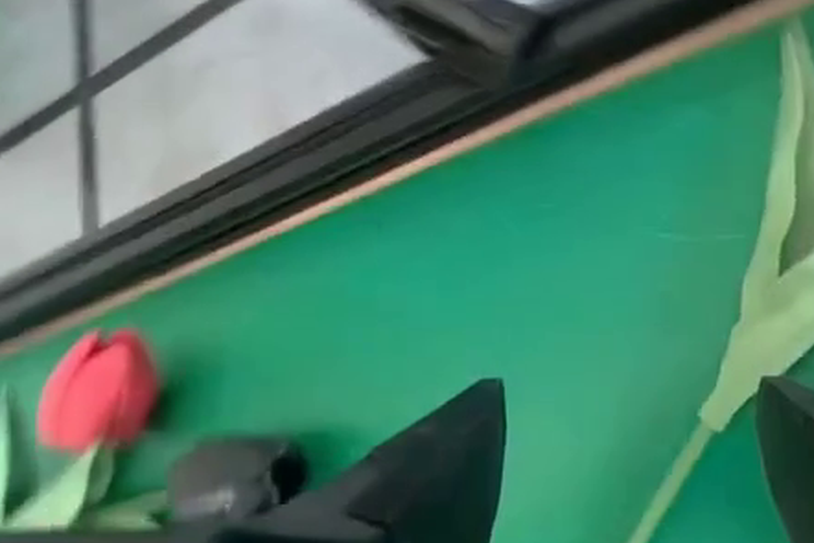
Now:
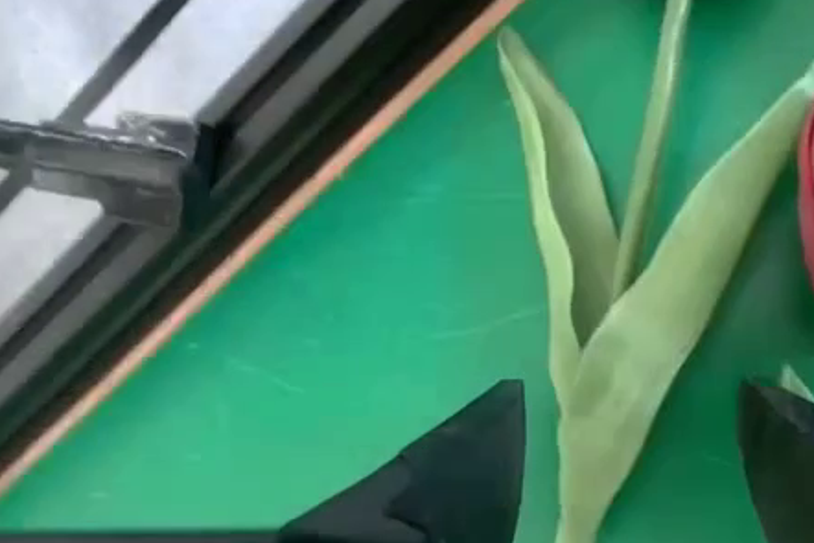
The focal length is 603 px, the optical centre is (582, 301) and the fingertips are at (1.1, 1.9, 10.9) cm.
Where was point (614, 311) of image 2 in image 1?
out of view
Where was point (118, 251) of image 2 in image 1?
[428, 91]
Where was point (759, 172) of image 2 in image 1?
out of view
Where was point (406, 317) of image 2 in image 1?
[630, 211]
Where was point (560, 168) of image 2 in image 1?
[805, 137]
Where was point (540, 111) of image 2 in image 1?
[805, 89]
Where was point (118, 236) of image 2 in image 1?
[434, 79]
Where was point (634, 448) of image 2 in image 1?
[799, 351]
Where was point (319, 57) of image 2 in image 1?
out of view
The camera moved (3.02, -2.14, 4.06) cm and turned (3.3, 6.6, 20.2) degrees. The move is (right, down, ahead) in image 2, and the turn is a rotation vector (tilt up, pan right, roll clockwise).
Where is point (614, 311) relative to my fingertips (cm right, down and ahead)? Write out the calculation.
Match in image 1: out of view, so can't triangulate
Estimated depth: about 12.0 cm
Right of the camera = (x - centre x) * depth / focal length = (614 - 582) * 12.0 / 603 = 0.6 cm
Down from the camera = (y - centre y) * depth / focal length = (311 - 301) * 12.0 / 603 = 0.2 cm
From the fingertips = (right, down, depth) - fingertips = (0.6, 0.2, 12.0) - (1.1, 1.9, 10.9) = (-0.5, -1.7, 1.1) cm
Between the fingers? no
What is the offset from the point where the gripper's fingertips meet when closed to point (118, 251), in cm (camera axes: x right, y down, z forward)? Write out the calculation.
Match in image 1: (428, 91)
Lens distortion: small
Without the rotation = (428, 91) rotated by (-3.3, -6.6, -20.2) degrees = (296, 200)
Shift in x = 296 - 118 = 178 px
Pixels from centre = 296 - 582 = -286 px
Depth = (focal length * move right - pixels from centre * move ahead) / shift = (603 * 3.02 - (-286) * 4.06) / 178 = (1821.06 - (-1161.16)) / 178 = 2982.22 / 178 = 16.8 cm
Right of the camera: about -13.1 cm
Down from the camera: about -1.4 cm
From the fingertips = (right, down, depth) - fingertips = (-13.1, -1.4, 16.8) - (1.1, 1.9, 10.9) = (-14.2, -3.3, 5.9) cm
Between the fingers? no
